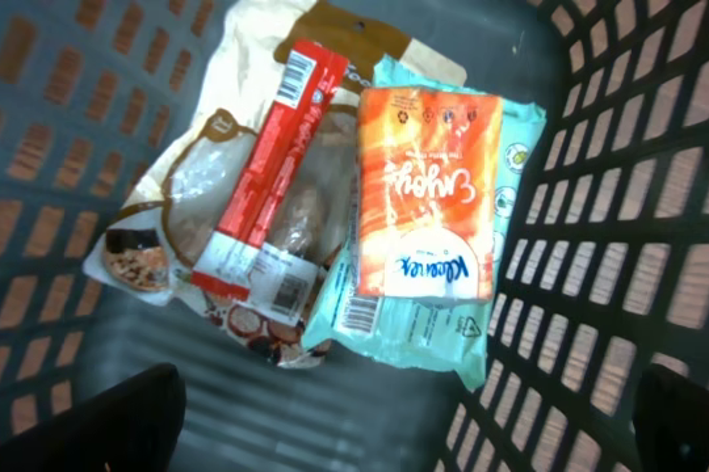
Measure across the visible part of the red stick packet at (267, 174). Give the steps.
Real span ~ 16.4 cm
Opposite edges: (215, 294), (323, 47)
Span in the image = sqrt((323 - 215)**2 + (294 - 47)**2) = 270 px
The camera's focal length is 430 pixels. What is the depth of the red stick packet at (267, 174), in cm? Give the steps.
Depth = focal length * real span / span in the image = 430 * 16.4 / 270 = 26.1 cm
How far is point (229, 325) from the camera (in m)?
0.253
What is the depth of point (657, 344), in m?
0.139
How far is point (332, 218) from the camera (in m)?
0.264
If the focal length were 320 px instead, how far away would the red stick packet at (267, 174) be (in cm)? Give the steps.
Depth = focal length * real span / span in the image = 320 * 16.4 / 270 = 19.4 cm
